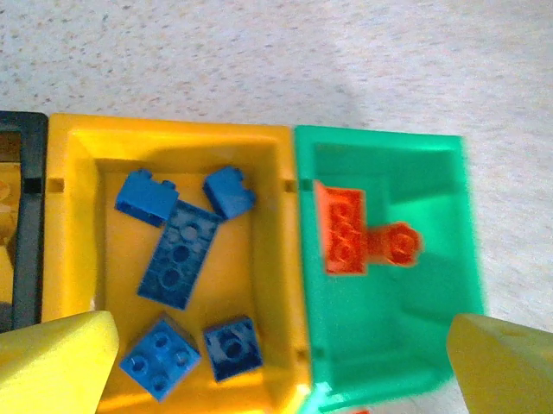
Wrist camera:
Q1. Using depth, how far is the blue lego at column 149, row 200 from the yellow bin at column 98, row 252? (in m) A rough figure will do. Return JSON.
A1. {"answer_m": 0.04}

Q2. Wider than 0.02 m? I mean the blue lego at column 149, row 200. Return JSON.
A2. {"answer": true}

Q3. How far does the yellow bin lie from the point of view of this shot? (in m) A rough figure will do. Return JSON.
A3. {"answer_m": 0.20}

Q4. how far away is the blue lego at column 149, row 200 from the camera in this shot
(in m) A rough figure will do. Return JSON.
A4. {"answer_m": 0.20}

